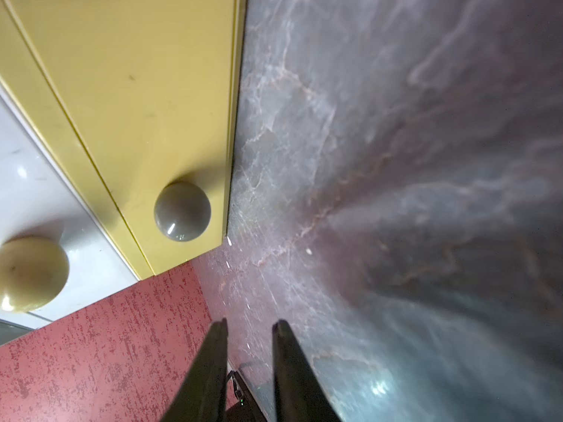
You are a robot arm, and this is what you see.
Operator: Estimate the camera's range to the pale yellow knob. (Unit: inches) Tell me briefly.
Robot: I'd estimate 3.9 inches.
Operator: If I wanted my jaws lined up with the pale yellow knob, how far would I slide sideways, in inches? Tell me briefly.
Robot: My estimate is 3.4 inches left.
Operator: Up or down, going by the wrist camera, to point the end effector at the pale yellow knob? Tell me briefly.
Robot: Head up to aim at the pale yellow knob.
